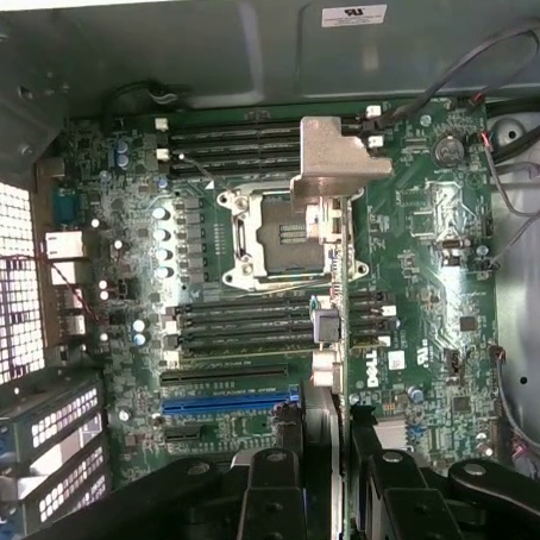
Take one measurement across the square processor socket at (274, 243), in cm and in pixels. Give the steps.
Real size: about 7.4 cm
Endpoints: (270, 182), (277, 287)
Apparent size = sqrt((277 - 270)^2 + (287 - 182)^2) = 105 px
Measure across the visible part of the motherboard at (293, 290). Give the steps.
Real size: about 28.1 cm
Endpoints: (94, 301), (492, 281)
Apparent size = sqrt((492 - 94)^2 + (301 - 281)^2) = 399 px
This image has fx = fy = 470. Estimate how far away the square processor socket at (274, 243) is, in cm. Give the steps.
Depth = focal length * real size / apparent size = 470 * 7.4 / 105 = 33.1 cm
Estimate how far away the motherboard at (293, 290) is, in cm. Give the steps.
Depth = focal length * real size / apparent size = 470 * 28.1 / 399 = 33.1 cm
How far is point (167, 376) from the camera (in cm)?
32.5
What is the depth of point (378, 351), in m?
0.334
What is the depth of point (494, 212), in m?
0.335
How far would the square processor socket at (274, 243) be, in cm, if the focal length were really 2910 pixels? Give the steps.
Depth = focal length * real size / apparent size = 2910 * 7.4 / 105 = 205.1 cm
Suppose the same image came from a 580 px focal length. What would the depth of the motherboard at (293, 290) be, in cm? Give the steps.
Depth = focal length * real size / apparent size = 580 * 28.1 / 399 = 40.8 cm
